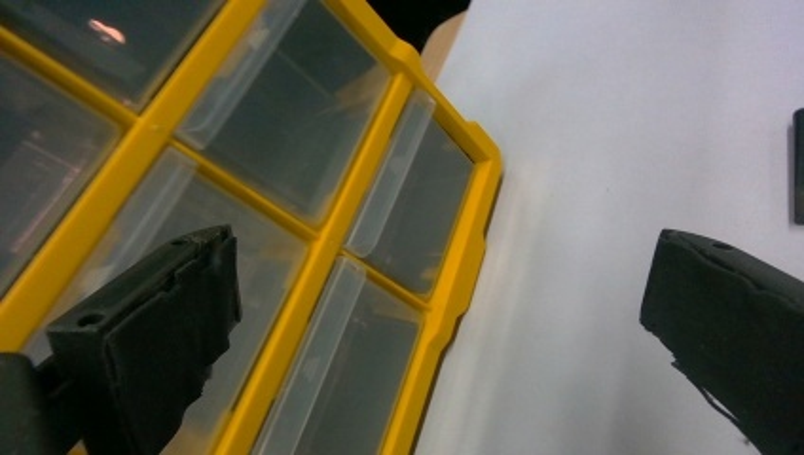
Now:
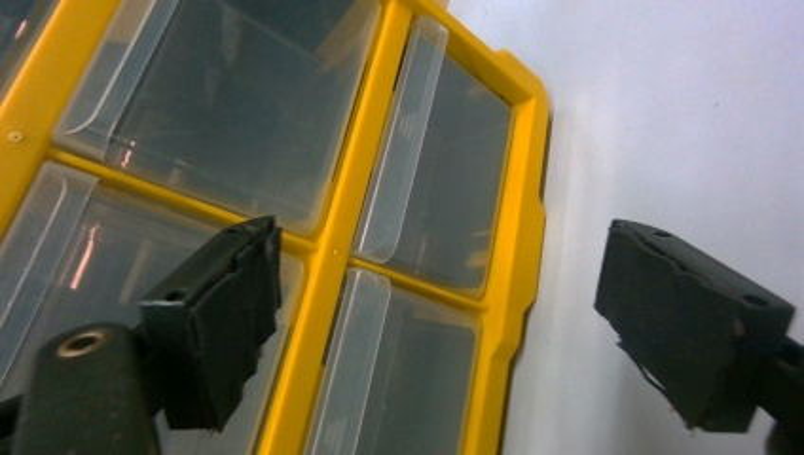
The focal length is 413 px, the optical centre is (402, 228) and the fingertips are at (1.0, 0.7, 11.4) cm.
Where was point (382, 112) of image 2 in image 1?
[379, 151]
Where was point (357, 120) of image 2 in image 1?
[362, 153]
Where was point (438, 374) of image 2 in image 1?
[387, 349]
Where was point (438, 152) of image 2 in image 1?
[414, 187]
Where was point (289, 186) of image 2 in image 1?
[307, 190]
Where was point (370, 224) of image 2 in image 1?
[358, 228]
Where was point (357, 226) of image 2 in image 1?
[348, 228]
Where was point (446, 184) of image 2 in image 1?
[416, 212]
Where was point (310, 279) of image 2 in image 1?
[310, 258]
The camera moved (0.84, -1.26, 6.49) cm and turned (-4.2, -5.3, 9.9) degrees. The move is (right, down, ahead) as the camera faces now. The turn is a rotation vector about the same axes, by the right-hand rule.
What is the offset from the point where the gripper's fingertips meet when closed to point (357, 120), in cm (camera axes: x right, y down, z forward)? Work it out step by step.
In image 1: (362, 153)
Lens distortion: small
Without the rotation = (362, 153) rotated by (4.2, 5.3, -9.9) degrees = (385, 127)
Disparity in x = 385 - 357 = 28 px
Pixels from centre = 385 - 402 = -17 px
Depth = (focal length × move right - pixels from centre × move ahead) / disparity = (413 × 0.84 - (-17) × 6.49) / 28 = (346.92 - (-110.33)) / 28 = 457.25 / 28 = 16.3 cm
Right of the camera = (x - centre x) × depth / focal length = (357 - 402) × 16.3 / 413 = -1.8 cm
Down from the camera = (y - centre y) × depth / focal length = (120 - 228) × 16.3 / 413 = -4.3 cm
From the fingertips = (right, down, depth) - fingertips = (-1.8, -4.3, 16.3) - (1.0, 0.7, 11.4) = (-2.8, -5.0, 4.9) cm
Would the fingertips close on that exact spot? no
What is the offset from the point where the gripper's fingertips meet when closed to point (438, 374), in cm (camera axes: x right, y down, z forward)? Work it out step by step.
In image 1: (387, 349)
Lens distortion: small
Without the rotation = (387, 349) rotated by (4.2, 5.3, -9.9) degrees = (443, 315)
Disparity in y = 315 - 374 = -59 px
Pixels from centre = 315 - 228 = 87 px
Depth = (focal length × move down - pixels from centre × move ahead) / disparity = (413 × (-1.26) - 87 × 6.49) / (-59) = (-520.38 - 564.63) / (-59) = -1085.01 / (-59) = 18.4 cm
Right of the camera = (x - centre x) × depth / focal length = (438 - 402) × 18.4 / 413 = 1.6 cm
Down from the camera = (y - centre y) × depth / focal length = (374 - 228) × 18.4 / 413 = 6.5 cm
From the fingertips = (right, down, depth) - fingertips = (1.6, 6.5, 18.4) - (1.0, 0.7, 11.4) = (0.6, 5.8, 7.0) cm
Would the fingertips close on that exact spot? no
